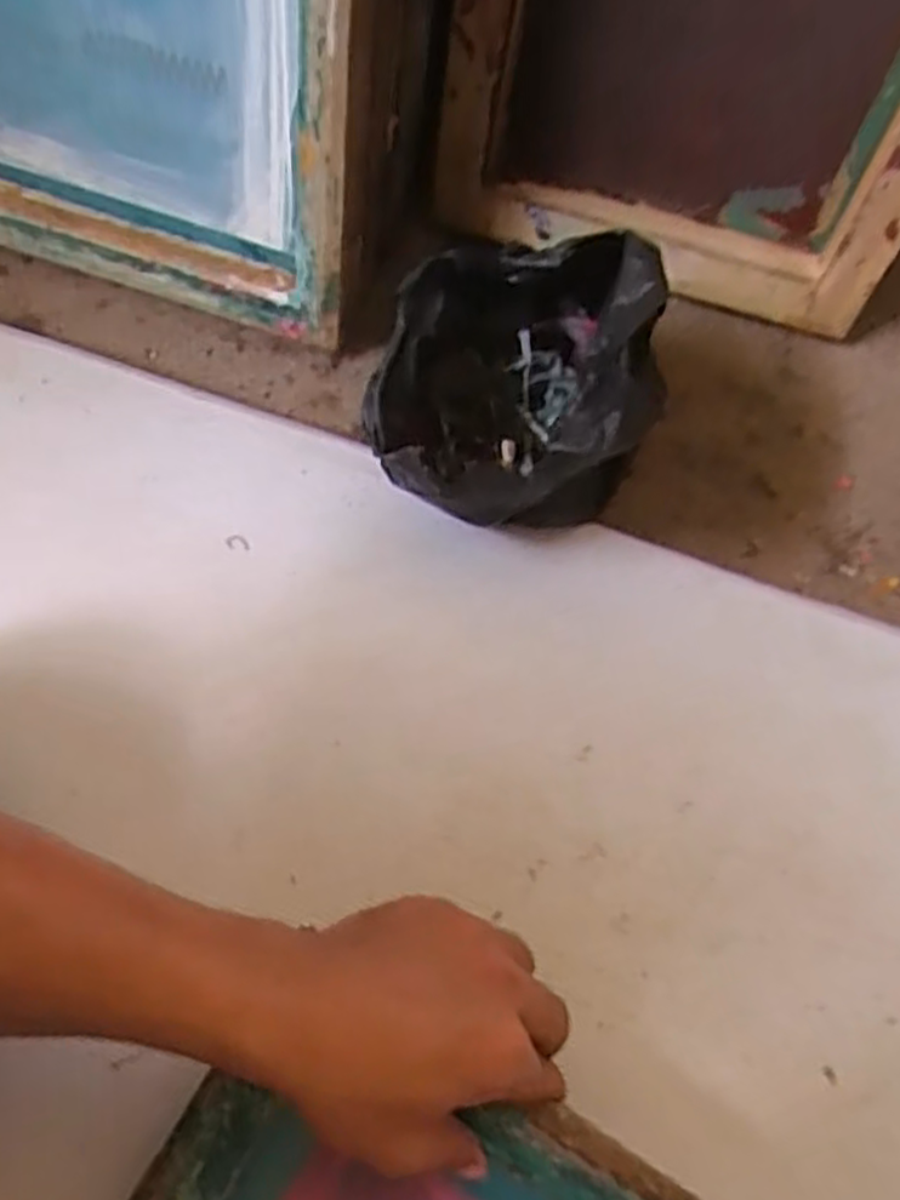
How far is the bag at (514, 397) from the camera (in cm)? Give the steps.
Edge pixels: (364, 391), (666, 391)
True size: about 17.1 cm
Apparent size = 666 - 364 = 302 px
Focal length: about 860 px
Depth = focal length * true size / apparent size = 860 * 17.1 / 302 = 48.7 cm
